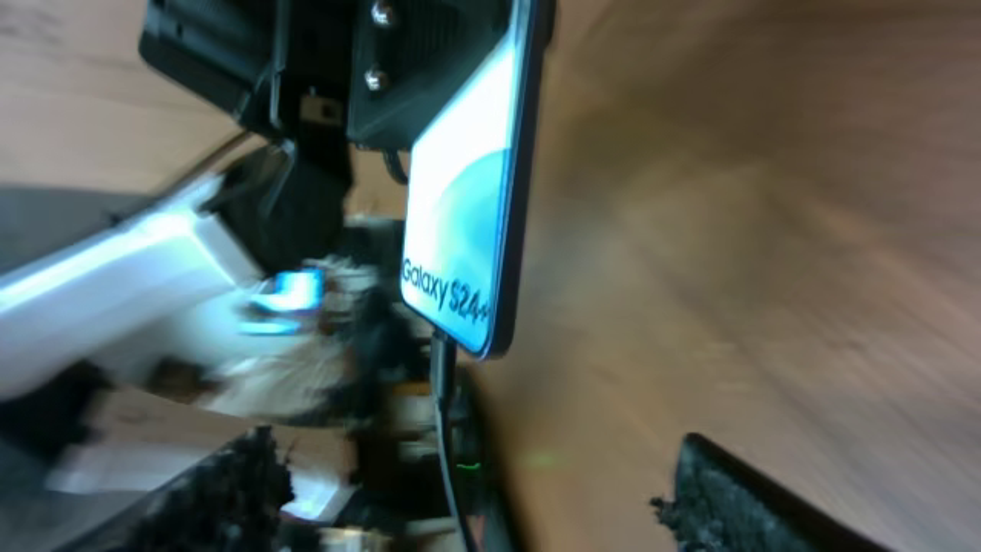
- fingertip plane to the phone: 6.3 cm
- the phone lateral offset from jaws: left by 0.3 cm
